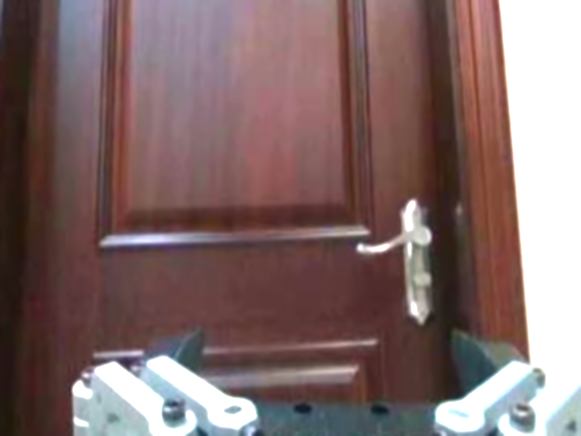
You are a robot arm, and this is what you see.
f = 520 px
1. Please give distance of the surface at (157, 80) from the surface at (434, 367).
About 58.3 centimeters
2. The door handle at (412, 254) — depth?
About 84.5 centimeters
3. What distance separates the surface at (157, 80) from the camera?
About 88.6 centimeters
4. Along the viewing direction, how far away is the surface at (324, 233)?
About 85.7 centimeters
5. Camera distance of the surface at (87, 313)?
About 83.8 centimeters
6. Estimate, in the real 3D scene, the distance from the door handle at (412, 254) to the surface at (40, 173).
About 61.8 centimeters
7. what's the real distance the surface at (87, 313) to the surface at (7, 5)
About 38.5 centimeters
